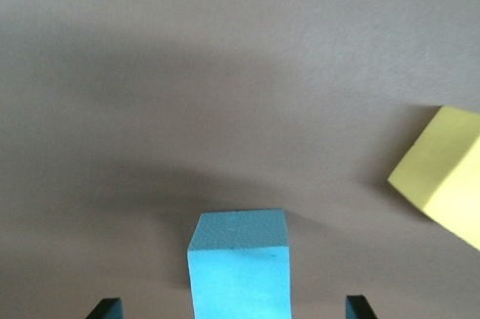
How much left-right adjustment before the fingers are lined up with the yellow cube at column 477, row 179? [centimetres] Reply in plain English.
Roughly 12.9cm to the right.
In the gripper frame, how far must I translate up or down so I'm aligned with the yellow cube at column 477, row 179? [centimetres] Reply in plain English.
Go 4.6cm up.
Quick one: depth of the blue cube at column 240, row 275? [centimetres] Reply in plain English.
21.8cm.
